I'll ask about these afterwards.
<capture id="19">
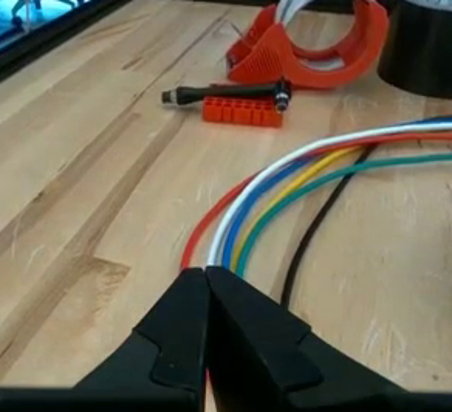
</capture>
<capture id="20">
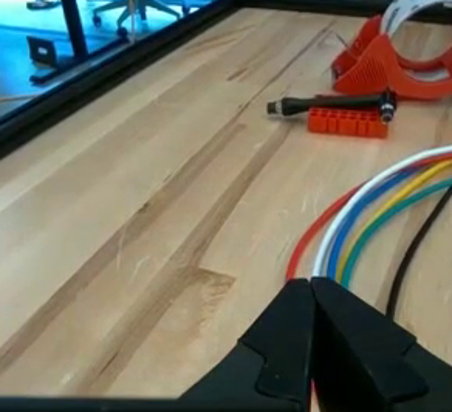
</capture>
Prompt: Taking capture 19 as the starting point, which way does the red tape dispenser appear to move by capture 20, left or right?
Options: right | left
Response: right

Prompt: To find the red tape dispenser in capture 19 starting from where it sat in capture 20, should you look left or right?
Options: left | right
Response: left

